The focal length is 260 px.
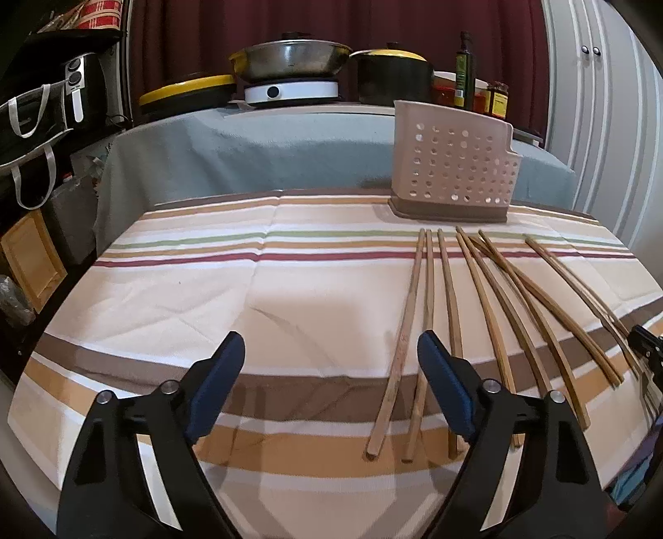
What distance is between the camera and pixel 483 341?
0.161 m

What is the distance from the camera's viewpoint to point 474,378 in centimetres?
7.4

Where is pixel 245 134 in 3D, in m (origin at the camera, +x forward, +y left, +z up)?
(0.457, 0.179, 0.277)

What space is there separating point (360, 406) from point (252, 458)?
0.068 meters

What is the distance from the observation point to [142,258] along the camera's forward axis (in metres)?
0.254

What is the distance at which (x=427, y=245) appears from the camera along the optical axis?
26.3 cm

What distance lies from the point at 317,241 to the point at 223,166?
13.95 inches

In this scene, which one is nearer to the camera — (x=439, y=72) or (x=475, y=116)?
(x=475, y=116)

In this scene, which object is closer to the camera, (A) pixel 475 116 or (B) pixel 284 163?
(A) pixel 475 116

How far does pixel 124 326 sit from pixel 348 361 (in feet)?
0.647

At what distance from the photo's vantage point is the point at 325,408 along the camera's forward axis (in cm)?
13.0

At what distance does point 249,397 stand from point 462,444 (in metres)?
0.127

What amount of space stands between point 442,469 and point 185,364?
17.3 centimetres

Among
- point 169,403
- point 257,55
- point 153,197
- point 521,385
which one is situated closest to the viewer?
point 169,403

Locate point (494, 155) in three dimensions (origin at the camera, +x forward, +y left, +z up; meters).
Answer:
(0.257, -0.209, 0.145)

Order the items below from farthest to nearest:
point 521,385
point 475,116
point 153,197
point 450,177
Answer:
point 153,197 → point 450,177 → point 475,116 → point 521,385

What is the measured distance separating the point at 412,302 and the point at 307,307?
0.083 meters

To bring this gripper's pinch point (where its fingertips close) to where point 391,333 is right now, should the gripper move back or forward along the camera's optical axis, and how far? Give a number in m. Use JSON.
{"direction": "forward", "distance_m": 0.042}

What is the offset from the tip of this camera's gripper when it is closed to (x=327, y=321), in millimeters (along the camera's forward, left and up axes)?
(53, 3, -4)

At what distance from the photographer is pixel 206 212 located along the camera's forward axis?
1.137 ft

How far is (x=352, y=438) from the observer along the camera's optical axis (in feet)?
0.376

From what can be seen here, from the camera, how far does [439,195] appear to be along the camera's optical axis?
11.74 inches

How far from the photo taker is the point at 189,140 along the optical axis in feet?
1.481

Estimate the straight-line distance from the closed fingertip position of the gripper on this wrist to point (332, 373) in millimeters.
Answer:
35

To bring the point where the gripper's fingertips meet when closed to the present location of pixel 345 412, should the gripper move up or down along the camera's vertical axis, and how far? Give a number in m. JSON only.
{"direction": "down", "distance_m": 0.046}

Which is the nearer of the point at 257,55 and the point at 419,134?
the point at 419,134

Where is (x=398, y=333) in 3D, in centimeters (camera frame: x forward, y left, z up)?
(17.3, -4.7, -4.6)
